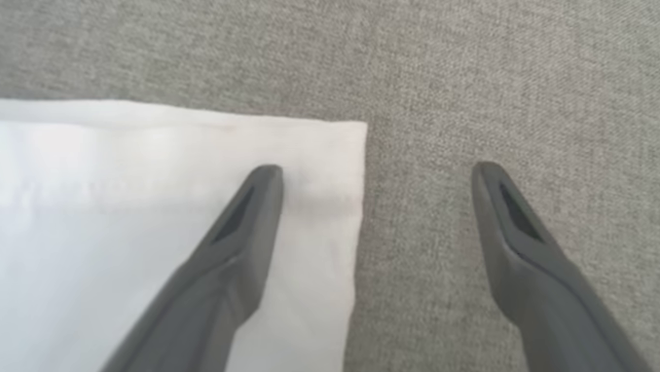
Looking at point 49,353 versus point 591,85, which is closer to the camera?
point 49,353

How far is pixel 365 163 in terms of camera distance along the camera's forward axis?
0.105 meters

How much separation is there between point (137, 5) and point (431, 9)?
0.225 ft

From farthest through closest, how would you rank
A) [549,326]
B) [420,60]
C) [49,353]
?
[420,60], [49,353], [549,326]

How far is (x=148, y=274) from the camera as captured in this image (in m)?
0.097

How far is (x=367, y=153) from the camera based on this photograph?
4.18 inches

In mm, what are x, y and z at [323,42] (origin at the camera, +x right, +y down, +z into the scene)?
(-1, -34, 112)

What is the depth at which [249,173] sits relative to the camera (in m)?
0.101

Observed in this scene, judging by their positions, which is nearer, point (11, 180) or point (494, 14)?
point (11, 180)

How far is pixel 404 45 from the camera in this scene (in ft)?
0.374

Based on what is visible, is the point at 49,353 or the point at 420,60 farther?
the point at 420,60

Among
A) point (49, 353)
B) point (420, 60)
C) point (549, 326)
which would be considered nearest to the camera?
point (549, 326)

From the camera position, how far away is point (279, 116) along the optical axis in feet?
0.349

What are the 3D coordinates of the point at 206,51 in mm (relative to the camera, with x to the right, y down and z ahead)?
(-27, -30, 109)

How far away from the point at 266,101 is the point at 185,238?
33 mm

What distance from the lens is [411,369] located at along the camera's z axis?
97 mm

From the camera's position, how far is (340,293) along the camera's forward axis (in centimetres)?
9.9

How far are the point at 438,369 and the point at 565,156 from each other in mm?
58

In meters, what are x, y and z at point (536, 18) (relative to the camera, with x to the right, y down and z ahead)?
(0.055, -0.044, 0.119)

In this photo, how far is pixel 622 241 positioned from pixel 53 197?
122 millimetres

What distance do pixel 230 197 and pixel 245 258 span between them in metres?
0.020

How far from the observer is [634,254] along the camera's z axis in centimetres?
10.5
